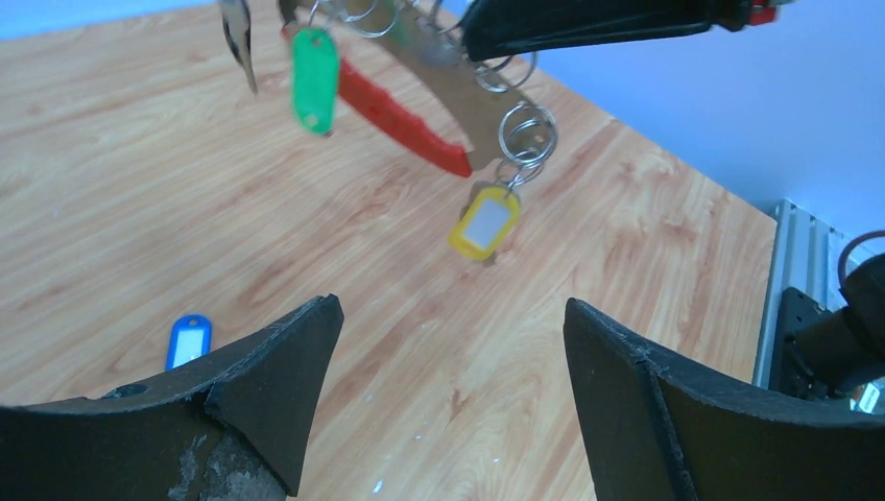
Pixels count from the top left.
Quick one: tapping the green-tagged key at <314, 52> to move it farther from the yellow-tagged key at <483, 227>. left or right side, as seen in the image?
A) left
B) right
B)
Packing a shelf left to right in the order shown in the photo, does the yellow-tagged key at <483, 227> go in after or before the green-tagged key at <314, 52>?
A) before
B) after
B)
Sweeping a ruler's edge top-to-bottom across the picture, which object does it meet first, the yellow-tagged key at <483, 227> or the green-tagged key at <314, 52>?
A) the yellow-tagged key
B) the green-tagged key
B)
